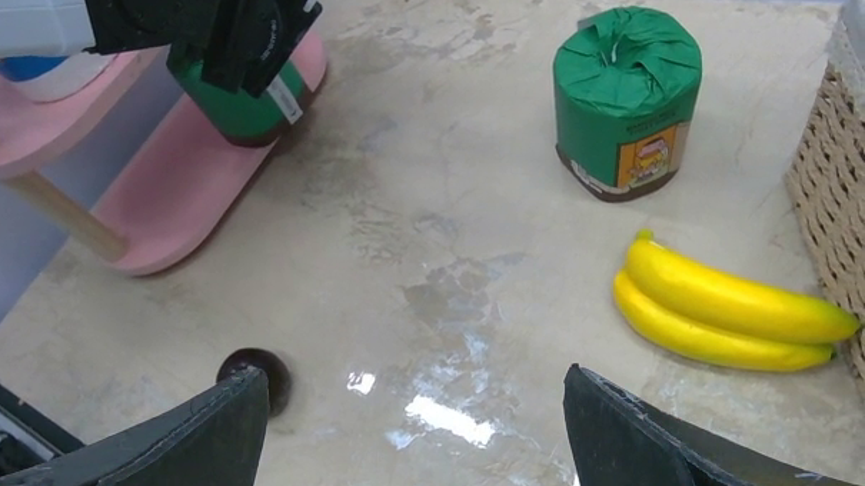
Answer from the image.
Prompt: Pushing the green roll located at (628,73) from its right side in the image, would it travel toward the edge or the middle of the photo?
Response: the middle

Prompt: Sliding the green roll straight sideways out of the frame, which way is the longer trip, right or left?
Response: left

